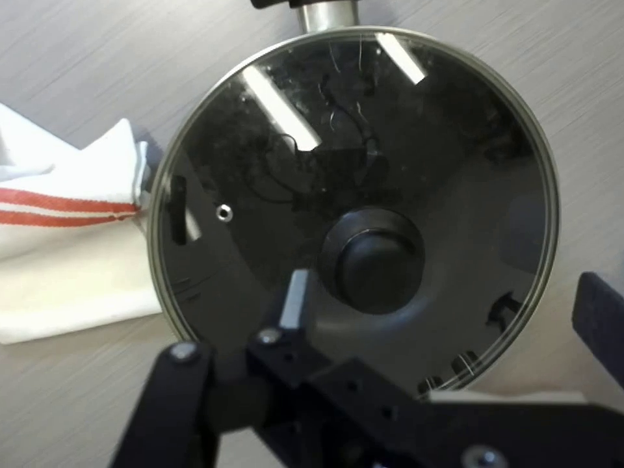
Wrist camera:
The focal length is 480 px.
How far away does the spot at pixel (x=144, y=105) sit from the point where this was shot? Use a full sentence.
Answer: The spot at pixel (x=144, y=105) lies at roughly 14.1 inches from the camera.
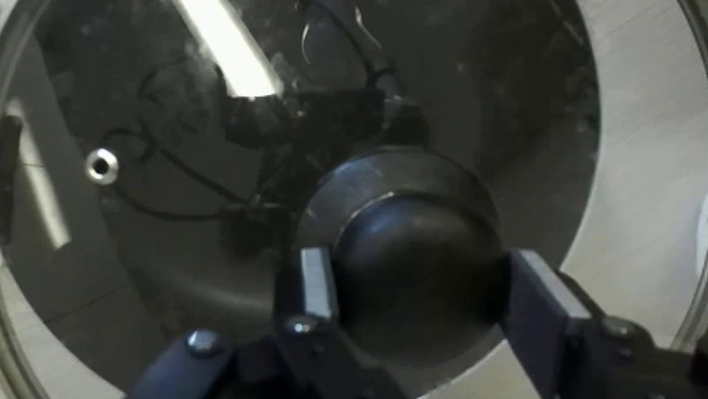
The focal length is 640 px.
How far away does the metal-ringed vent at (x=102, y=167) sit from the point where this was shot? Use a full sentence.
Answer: The metal-ringed vent at (x=102, y=167) lies at roughly 7.5 inches from the camera.
